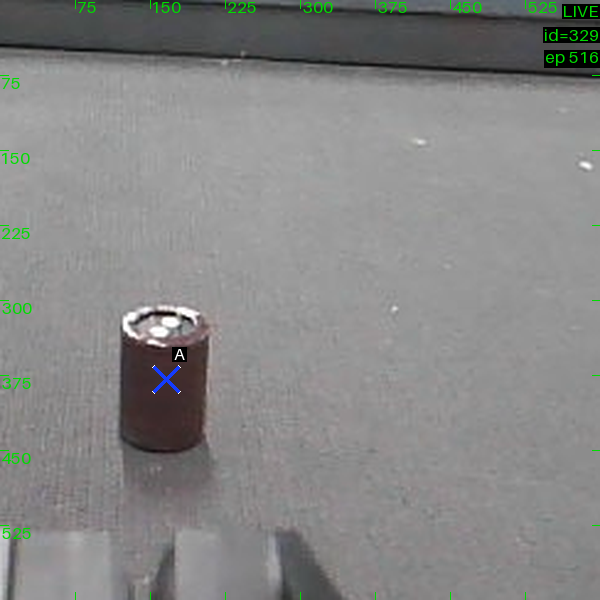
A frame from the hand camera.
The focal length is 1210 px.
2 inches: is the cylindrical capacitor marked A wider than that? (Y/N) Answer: N.
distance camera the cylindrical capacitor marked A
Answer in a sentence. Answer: I'd say 15.7 inches.
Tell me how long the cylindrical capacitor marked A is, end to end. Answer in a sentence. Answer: It's 1.9 inches long.
